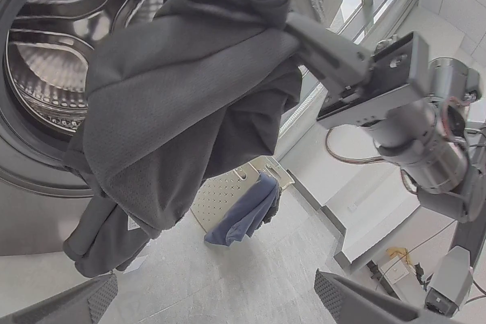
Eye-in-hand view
How far is the cloth at 248,212 from me, looking through this camera, in cm? Just the number.

73.6

What is the longest dimension of the cloth at 248,212, in cm? Just the number.

31.7

